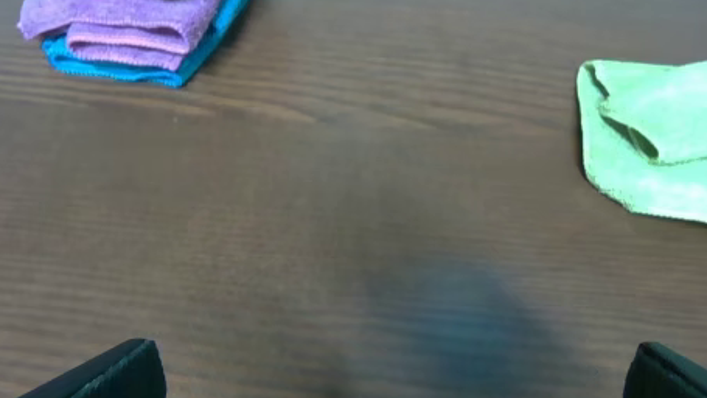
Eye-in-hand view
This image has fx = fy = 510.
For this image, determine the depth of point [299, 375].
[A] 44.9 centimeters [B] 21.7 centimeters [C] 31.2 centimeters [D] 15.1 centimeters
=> [B] 21.7 centimeters
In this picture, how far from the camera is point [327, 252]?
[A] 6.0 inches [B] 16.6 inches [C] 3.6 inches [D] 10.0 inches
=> [D] 10.0 inches
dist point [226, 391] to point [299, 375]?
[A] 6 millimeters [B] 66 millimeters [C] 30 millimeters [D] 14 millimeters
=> [C] 30 millimeters
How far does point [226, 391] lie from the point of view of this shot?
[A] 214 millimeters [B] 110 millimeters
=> [A] 214 millimeters
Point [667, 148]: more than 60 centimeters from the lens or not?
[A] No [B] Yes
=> [A] No
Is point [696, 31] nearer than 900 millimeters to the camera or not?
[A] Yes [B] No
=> [A] Yes
